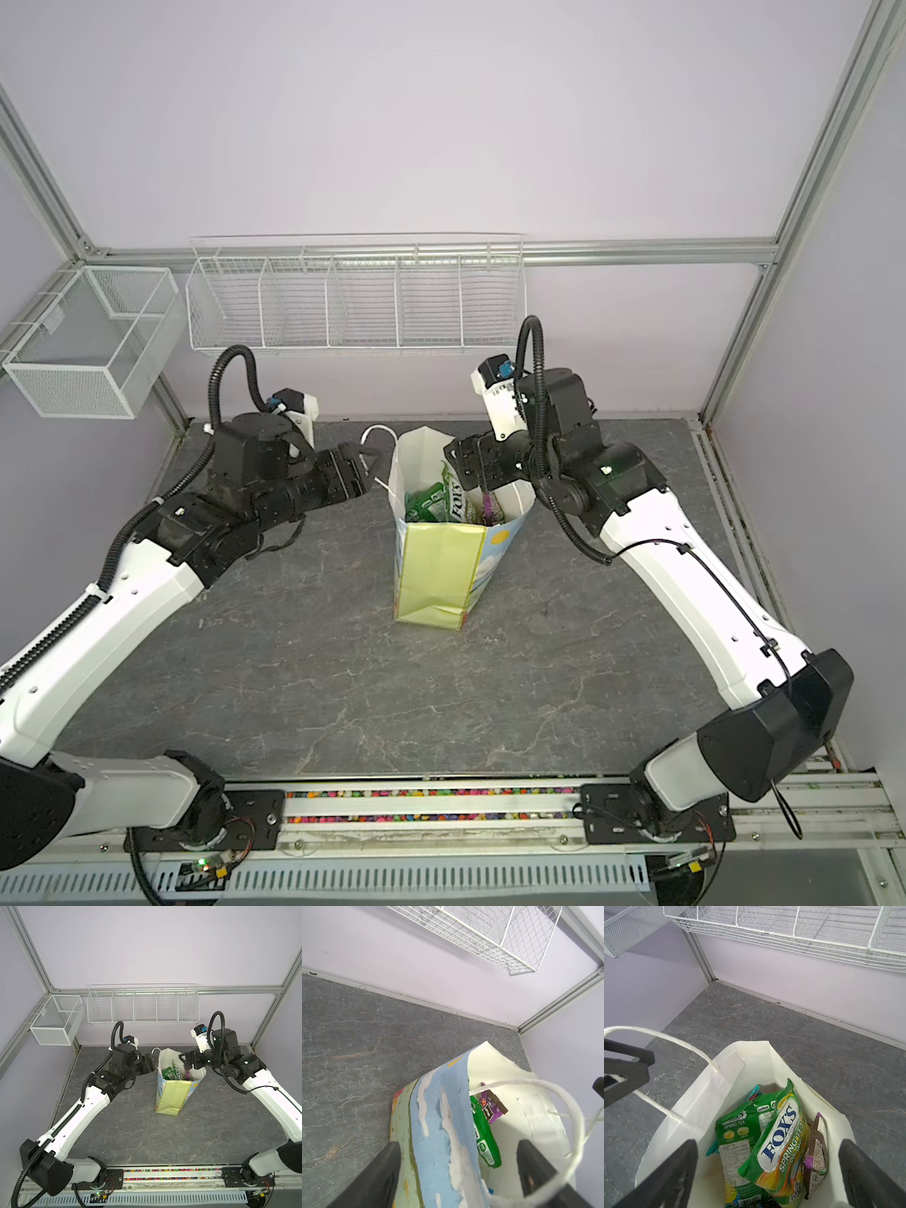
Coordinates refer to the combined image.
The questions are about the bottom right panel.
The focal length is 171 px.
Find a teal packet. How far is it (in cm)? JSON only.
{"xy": [755, 1090], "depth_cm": 29.8}
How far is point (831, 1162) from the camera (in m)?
0.231
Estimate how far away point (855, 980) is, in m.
0.433
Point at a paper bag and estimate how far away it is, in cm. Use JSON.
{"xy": [703, 1100], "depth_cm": 20.5}
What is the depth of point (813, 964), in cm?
46.9
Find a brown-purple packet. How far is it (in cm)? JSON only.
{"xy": [817, 1150], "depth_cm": 22.7}
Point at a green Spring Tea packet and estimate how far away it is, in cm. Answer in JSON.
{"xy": [740, 1134], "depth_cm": 26.7}
